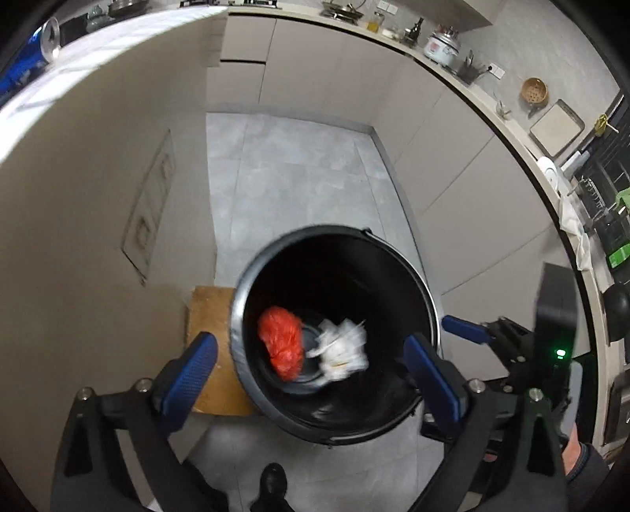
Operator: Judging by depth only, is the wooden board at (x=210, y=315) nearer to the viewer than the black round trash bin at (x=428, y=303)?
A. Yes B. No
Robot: B
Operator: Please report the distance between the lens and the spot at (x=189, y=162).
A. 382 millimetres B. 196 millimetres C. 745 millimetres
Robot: A
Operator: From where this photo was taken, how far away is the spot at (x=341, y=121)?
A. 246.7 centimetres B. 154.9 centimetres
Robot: B
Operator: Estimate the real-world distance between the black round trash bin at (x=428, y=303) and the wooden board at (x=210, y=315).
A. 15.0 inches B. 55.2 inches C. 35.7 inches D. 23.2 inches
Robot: A
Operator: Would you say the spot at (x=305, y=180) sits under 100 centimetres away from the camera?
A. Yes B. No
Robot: B
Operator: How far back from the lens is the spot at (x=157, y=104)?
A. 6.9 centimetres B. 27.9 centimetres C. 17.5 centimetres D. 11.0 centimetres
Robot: C
